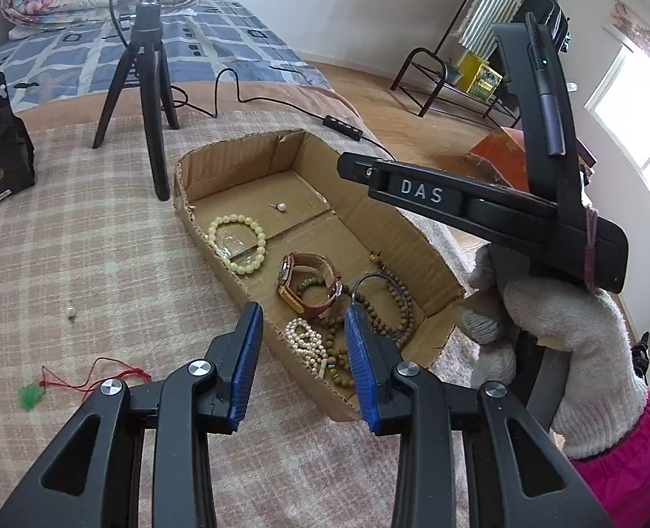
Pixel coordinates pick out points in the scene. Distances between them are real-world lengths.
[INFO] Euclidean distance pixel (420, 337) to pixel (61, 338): 12.5 inches.
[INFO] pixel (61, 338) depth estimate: 6.4 inches.
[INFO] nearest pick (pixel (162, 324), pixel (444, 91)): Pixel (162, 324).
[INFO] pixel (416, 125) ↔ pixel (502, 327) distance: 64.6 inches.
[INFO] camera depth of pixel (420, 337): 10.7 inches.
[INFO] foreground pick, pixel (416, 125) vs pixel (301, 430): Pixel (301, 430).
